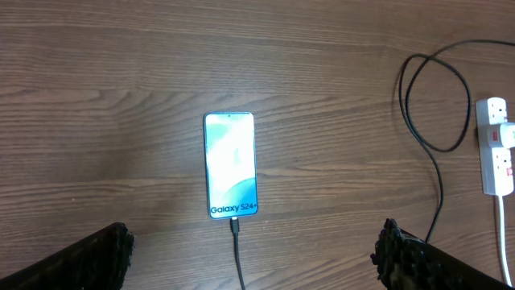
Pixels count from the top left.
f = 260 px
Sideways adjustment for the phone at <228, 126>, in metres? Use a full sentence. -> I need to move sideways to line up with the phone at <228, 126>, and the move is 0.046 meters left.
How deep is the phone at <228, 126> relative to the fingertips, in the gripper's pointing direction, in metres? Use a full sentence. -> The axial distance from the jaws to the phone at <228, 126> is 0.300 meters.
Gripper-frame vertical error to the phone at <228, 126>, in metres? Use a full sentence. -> The up/down offset of the phone at <228, 126> from the tool axis, in the gripper's own frame, is 0.077 meters down.
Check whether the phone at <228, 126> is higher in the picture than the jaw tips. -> Yes.
